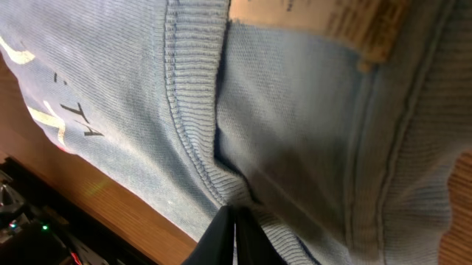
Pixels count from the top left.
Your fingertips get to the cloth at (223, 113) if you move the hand 0.3 centimeters left, 4.4 centimeters up and 0.1 centimeters forward.
